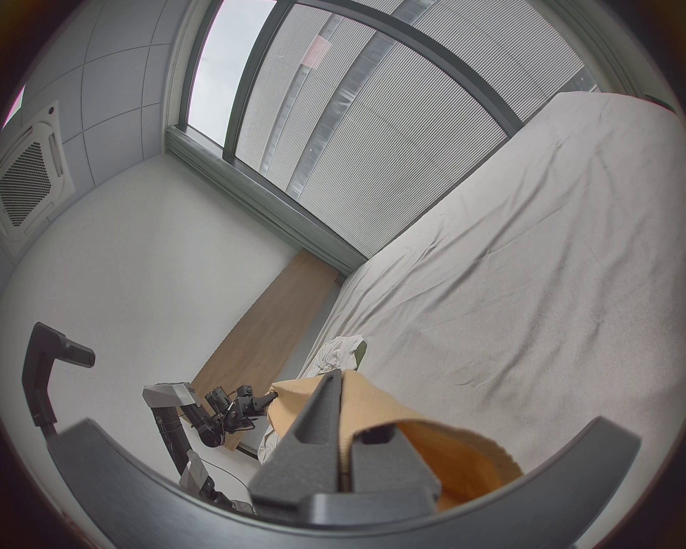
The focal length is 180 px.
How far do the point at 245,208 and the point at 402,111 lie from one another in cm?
145.6

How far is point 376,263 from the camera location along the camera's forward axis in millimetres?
1217

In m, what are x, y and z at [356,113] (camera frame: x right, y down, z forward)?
(0.086, -0.990, 0.912)

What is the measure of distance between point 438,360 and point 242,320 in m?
1.12

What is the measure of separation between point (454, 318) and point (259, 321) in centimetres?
110.8

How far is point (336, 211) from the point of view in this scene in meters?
1.42

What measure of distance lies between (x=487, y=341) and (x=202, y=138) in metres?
2.46

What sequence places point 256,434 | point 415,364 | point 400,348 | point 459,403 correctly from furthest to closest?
point 256,434 > point 400,348 > point 415,364 > point 459,403

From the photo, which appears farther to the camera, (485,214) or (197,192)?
(197,192)

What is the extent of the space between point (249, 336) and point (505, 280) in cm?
123.3

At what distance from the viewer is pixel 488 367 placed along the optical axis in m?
0.24

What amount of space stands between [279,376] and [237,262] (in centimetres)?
87.5

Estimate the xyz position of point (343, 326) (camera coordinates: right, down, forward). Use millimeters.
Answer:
(6, 269, 950)

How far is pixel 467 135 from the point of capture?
2.515ft

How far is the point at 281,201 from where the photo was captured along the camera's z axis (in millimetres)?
1380

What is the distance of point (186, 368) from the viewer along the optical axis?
2.591 feet

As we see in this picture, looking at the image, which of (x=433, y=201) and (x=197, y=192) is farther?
(x=197, y=192)

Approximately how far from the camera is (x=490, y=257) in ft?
1.27

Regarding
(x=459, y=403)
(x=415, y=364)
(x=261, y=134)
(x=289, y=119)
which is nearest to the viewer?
(x=459, y=403)

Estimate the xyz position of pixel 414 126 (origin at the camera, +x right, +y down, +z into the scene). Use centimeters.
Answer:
(41.5, -86.2, 85.5)

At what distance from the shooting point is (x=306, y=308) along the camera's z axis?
1.34m

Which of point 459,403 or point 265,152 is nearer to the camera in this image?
point 459,403

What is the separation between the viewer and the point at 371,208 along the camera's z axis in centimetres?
129.3
